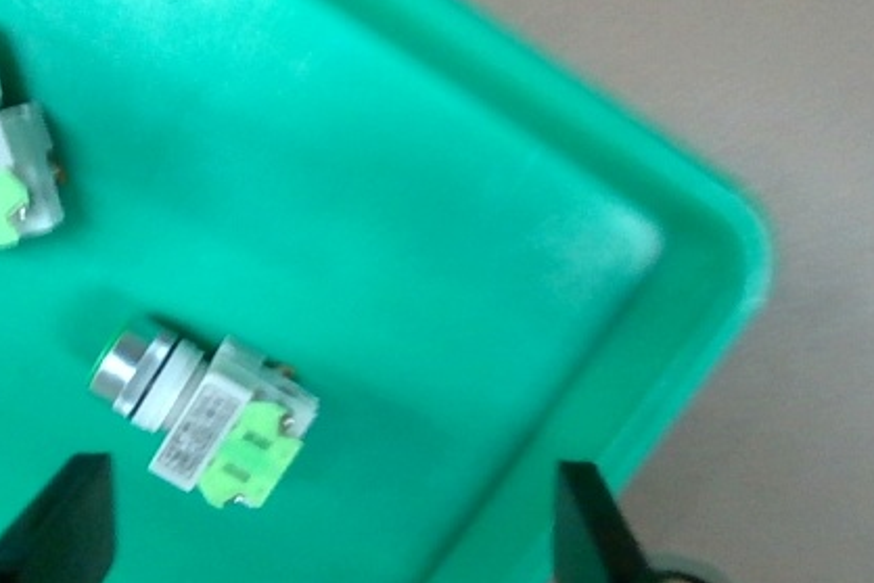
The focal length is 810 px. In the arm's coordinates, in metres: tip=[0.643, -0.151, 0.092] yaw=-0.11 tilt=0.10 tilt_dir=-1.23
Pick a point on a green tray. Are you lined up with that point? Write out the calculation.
Green tray: pixel (337, 115)
Where the gripper would land: (339, 349)
Error right in the picture: about 0.001 m
Error up in the picture: about 0.075 m
Picture right, in the arm's axes = (cos(yaw), sin(yaw)) = (cos(-0.11), sin(-0.11)) = (0.994, -0.110)
Picture up, in the arm's axes = (-sin(yaw), cos(yaw)) = (0.110, 0.994)
Move = error right * picture right + error up * picture up = 0.001 * (0.994, -0.110) + 0.075 * (0.110, 0.994) = (0.009, 0.074) m
New position = tip + move = (0.643, -0.151) + (0.009, 0.074) = (0.652, -0.077) m
Length of the move = sqrt(0.009^2 + 0.074^2) = 0.075 m
Lined up (within 0.02 m)? 0.075 >= 0.02, so no
